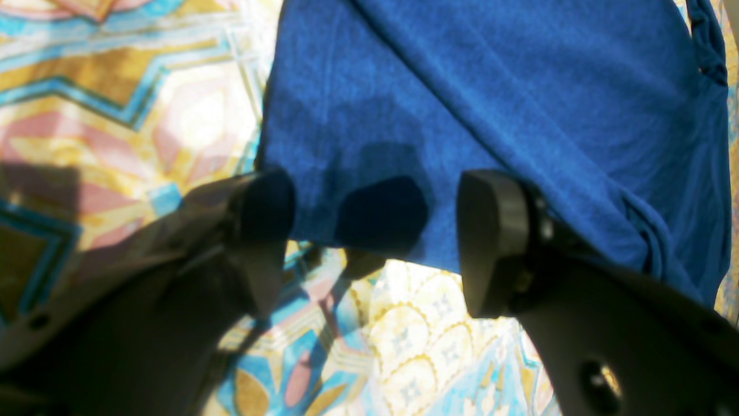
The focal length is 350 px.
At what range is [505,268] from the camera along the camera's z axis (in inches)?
3.07

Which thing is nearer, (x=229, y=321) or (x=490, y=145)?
(x=229, y=321)

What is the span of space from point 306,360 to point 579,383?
88 mm

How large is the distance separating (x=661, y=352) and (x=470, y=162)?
112mm

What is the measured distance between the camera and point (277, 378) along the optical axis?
0.118m

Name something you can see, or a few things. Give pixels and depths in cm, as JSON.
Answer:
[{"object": "T-shirt", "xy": [481, 76], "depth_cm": 15.5}]

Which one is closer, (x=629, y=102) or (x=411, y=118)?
(x=411, y=118)

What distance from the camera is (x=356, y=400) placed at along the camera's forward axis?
5.37 inches

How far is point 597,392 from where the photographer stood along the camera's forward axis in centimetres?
6.5

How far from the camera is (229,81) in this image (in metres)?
0.107

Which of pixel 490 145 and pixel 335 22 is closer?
pixel 335 22

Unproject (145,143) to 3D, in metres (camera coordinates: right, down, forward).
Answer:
(-0.060, -0.017, 0.096)

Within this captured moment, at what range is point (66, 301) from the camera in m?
0.056

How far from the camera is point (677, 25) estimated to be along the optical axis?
336 millimetres

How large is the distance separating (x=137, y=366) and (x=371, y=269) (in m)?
0.088

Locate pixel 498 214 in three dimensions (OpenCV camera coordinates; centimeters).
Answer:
(2.9, 0.2, 7.7)

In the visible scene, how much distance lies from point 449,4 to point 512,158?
0.076 metres

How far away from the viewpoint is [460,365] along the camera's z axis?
0.559ft
